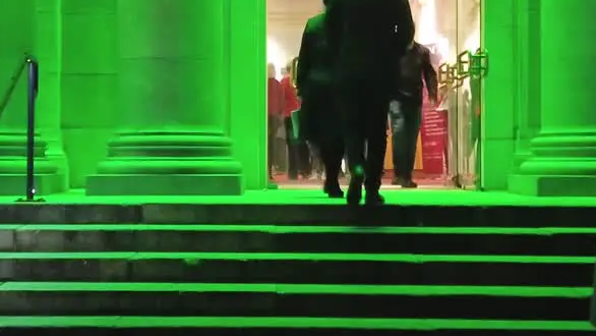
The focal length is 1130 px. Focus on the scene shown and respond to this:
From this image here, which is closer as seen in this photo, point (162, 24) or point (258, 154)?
point (162, 24)

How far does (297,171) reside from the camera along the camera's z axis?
16568 mm

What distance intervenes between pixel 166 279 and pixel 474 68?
250 inches

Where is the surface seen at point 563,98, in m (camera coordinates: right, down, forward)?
(2.73, -0.72, 11.78)

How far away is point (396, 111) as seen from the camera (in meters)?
14.2

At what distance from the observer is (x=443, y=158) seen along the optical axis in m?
16.5

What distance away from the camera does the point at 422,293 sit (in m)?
8.34

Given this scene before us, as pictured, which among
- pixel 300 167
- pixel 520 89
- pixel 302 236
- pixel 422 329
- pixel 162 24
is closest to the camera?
pixel 422 329

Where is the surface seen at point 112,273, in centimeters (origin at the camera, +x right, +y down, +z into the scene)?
(-145, 82, 879)

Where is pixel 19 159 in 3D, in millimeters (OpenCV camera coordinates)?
(-2962, -90, 11906)

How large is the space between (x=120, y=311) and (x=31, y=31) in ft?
15.2

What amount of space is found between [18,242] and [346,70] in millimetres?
3133

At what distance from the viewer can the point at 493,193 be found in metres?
12.9

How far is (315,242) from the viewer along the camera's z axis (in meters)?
9.20

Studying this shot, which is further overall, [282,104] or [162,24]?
[282,104]

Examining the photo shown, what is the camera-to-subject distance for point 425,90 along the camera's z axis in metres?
16.5

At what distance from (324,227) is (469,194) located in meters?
3.38

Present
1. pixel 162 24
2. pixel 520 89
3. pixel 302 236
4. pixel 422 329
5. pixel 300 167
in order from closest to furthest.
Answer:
pixel 422 329 → pixel 302 236 → pixel 162 24 → pixel 520 89 → pixel 300 167

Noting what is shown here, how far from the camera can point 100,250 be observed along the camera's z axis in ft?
30.6

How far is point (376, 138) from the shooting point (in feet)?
32.3

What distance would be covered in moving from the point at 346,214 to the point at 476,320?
1.85m

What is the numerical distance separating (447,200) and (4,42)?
480cm
